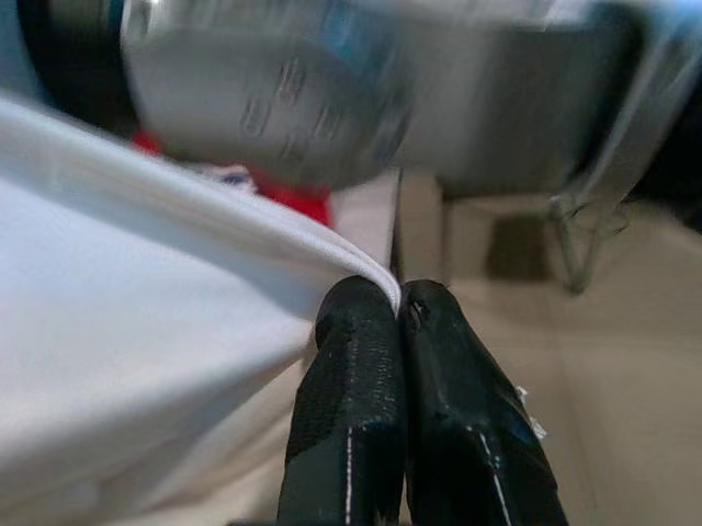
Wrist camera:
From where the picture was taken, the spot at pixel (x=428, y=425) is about 6 centimetres away.
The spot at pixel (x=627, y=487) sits 82 centimetres from the camera.
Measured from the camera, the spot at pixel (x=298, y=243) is 9 centimetres away.
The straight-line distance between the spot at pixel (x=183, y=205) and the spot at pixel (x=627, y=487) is 100 centimetres.
